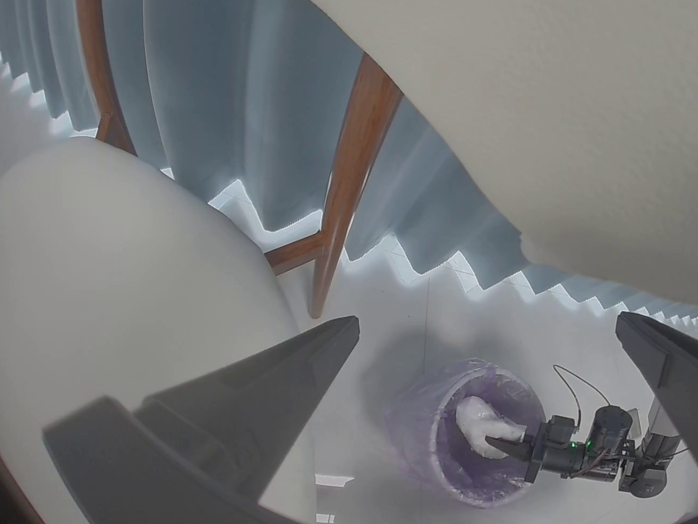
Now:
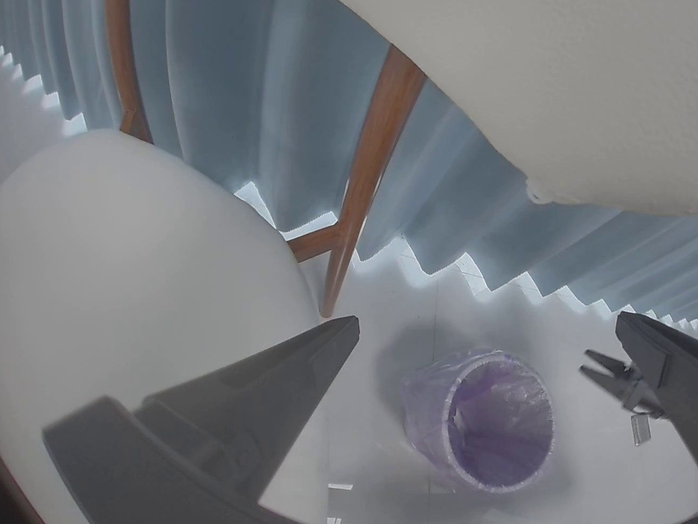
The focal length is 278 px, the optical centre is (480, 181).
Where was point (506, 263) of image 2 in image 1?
[499, 262]
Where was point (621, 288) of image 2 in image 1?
[613, 285]
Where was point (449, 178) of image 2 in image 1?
[440, 176]
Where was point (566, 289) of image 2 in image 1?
[560, 286]
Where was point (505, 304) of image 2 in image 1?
[497, 302]
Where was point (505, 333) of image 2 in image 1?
[497, 332]
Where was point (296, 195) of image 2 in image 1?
[282, 193]
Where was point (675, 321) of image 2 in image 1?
[667, 317]
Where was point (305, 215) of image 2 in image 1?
[292, 214]
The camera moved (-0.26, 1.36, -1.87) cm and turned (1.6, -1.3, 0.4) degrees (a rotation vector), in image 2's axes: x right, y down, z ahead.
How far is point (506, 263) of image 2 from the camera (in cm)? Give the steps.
Same point in image 1: (499, 262)
Lens distortion: small
Without the rotation = (499, 262) rotated by (-1.6, 1.3, -0.4) degrees = (506, 270)
Disparity in y = 270 − 263 = 7 px, too small to triangulate
Depth ≈ 73.0 cm
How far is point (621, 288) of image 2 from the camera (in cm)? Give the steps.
Same point in image 1: (613, 285)
Lens distortion: too large to triangulate
Depth ≈ 89.5 cm
